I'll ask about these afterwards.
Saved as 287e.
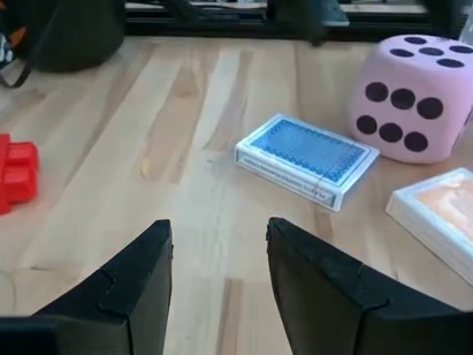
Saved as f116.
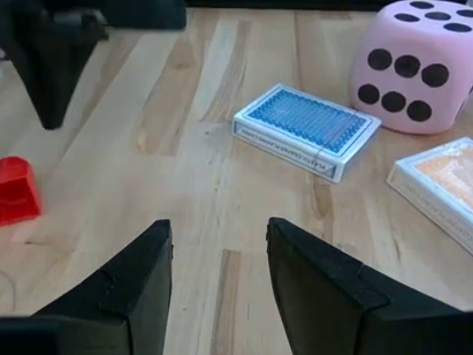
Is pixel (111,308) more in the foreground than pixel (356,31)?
Yes.
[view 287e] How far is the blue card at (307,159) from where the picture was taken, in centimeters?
Approx. 29 cm.
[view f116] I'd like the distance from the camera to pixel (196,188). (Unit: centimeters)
Approx. 26 cm.
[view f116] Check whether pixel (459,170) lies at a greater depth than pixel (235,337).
Yes.
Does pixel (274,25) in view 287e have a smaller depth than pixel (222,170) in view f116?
No.
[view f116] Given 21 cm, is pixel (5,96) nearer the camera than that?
No.
